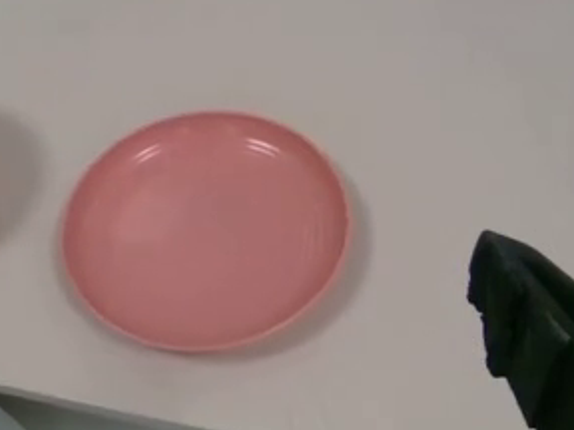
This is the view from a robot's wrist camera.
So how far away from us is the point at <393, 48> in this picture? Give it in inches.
18.8in.
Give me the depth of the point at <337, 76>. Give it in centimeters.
46.3cm.
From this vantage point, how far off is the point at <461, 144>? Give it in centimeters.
42.6cm.
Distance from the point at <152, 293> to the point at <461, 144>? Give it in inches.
8.3in.
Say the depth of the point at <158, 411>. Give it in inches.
12.9in.
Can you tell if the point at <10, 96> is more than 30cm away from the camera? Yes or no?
Yes.
